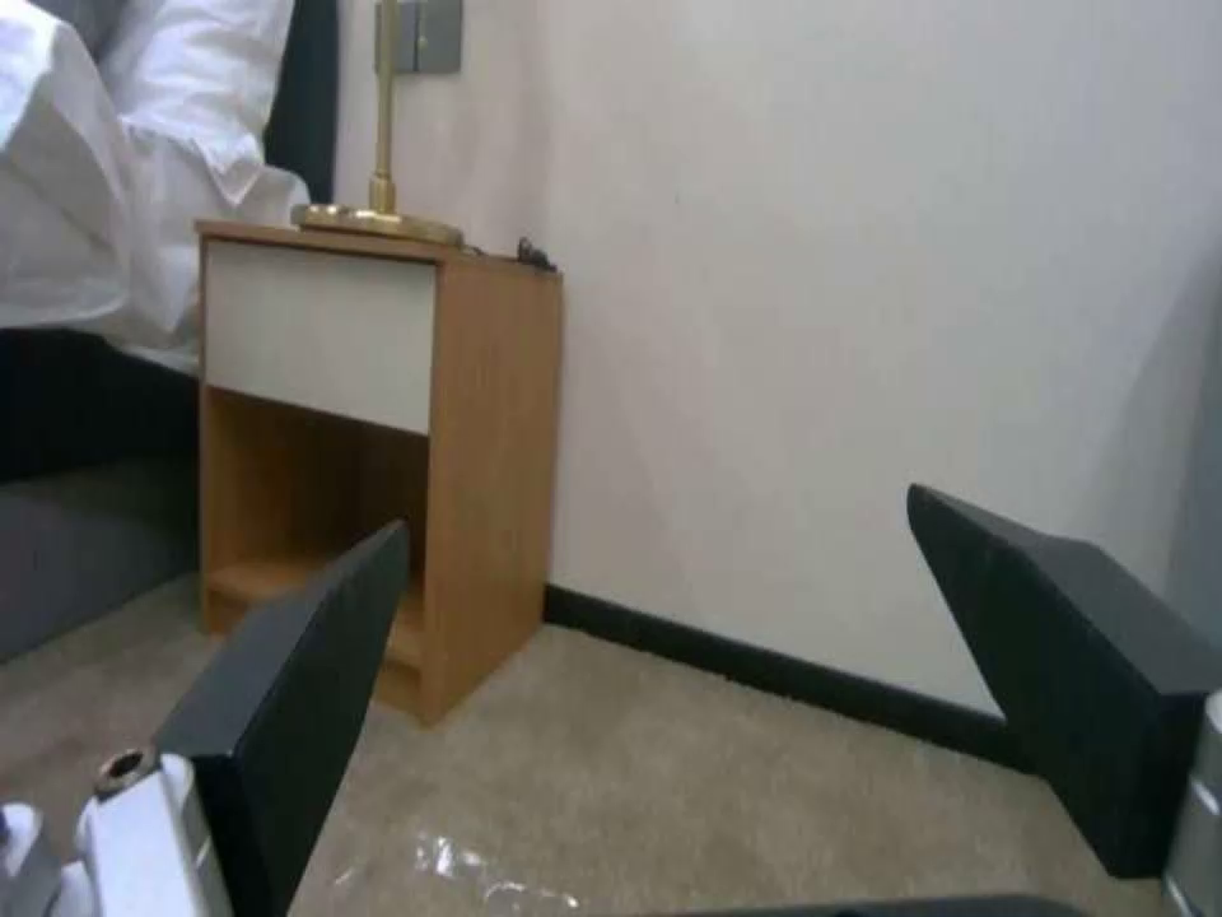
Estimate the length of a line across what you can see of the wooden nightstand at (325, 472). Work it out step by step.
Actual size ≈ 49.4 cm
Edges: (202, 466), (551, 484)
Size in pixels = √((551 − 202)² + (484 − 466)²) = 349 px
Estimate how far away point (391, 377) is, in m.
0.729
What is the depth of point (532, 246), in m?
1.010
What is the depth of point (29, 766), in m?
0.632
